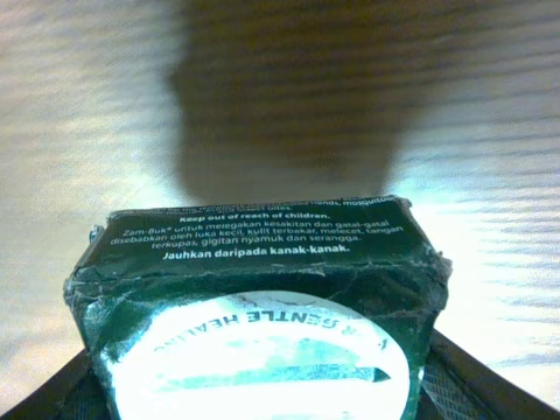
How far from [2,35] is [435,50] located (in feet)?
0.345

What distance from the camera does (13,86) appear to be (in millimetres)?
99

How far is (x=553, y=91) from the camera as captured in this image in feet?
0.286

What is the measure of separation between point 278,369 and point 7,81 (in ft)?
0.340

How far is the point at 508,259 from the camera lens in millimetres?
118

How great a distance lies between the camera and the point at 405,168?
10.2 cm

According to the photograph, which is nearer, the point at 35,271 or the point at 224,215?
the point at 224,215

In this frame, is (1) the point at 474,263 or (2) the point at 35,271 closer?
(1) the point at 474,263

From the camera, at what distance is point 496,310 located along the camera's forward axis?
0.434ft

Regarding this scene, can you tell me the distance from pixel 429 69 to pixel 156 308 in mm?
76

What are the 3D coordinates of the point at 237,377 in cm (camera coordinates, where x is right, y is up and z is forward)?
(-0.7, -2.8, 6.3)

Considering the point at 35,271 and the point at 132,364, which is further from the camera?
the point at 35,271

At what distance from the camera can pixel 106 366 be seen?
0.205ft

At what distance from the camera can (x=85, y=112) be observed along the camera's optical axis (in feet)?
0.334

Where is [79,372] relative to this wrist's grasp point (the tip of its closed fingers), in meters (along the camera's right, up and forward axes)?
(-0.027, 0.006, -0.032)

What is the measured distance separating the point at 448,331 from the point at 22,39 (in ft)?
0.531

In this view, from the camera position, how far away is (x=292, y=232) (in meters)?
0.065

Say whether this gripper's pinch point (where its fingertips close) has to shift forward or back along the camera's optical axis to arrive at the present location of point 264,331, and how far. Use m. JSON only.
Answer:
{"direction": "back", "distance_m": 0.035}

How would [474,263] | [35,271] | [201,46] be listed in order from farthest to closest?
[35,271], [474,263], [201,46]

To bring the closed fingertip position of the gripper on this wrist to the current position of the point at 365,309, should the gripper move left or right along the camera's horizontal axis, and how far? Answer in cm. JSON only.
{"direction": "right", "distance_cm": 2.1}

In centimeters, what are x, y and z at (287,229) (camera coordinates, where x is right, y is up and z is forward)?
(0.1, -0.3, 6.6)

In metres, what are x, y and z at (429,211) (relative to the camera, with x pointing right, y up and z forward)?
(0.042, -0.001, 0.110)

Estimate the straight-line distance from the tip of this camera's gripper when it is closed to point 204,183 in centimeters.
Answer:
4.8

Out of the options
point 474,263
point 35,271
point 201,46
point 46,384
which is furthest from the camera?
point 35,271

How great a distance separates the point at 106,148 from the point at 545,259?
0.133 m

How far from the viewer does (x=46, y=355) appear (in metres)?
0.196

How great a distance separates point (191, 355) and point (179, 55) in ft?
0.224
